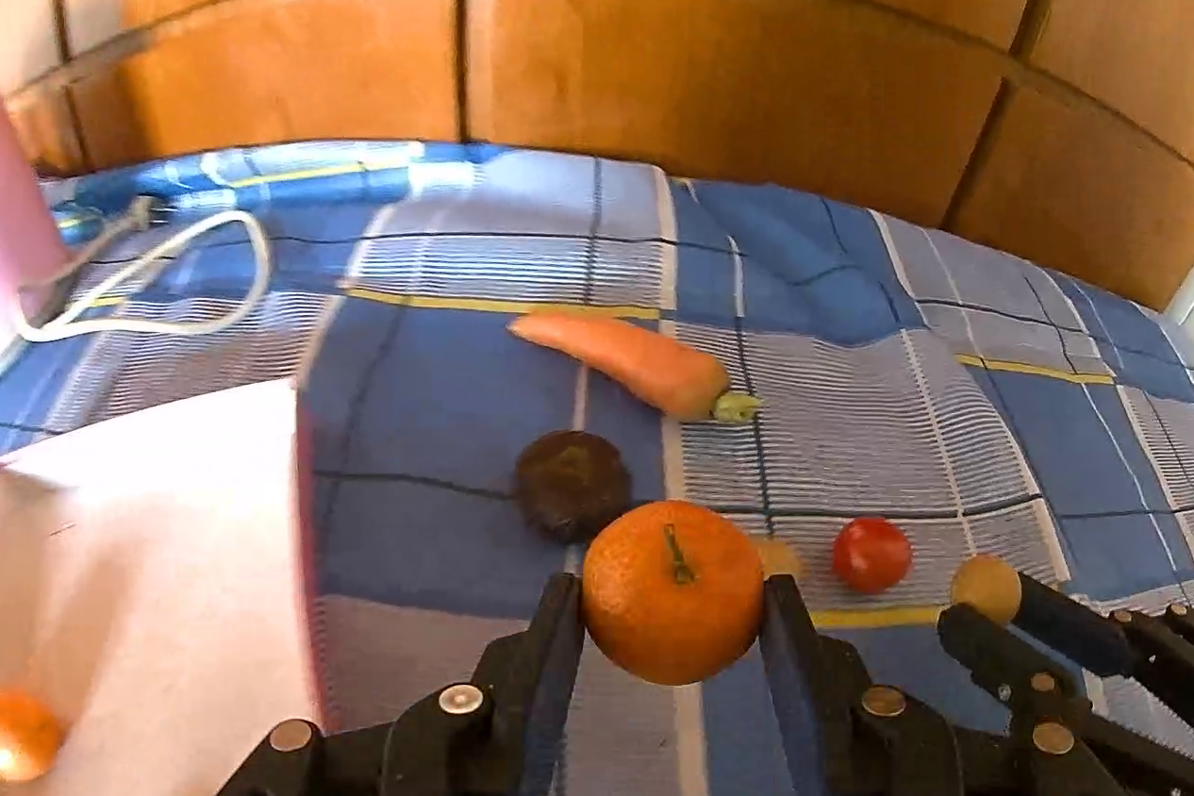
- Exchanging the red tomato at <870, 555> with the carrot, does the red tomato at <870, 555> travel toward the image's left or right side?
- Left
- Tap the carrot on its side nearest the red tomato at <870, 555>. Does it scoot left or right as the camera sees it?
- Left
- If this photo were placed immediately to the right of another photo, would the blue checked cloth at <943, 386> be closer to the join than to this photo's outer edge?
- No
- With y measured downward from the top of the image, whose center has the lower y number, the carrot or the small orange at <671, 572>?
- The carrot
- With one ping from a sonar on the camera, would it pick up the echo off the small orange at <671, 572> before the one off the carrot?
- Yes
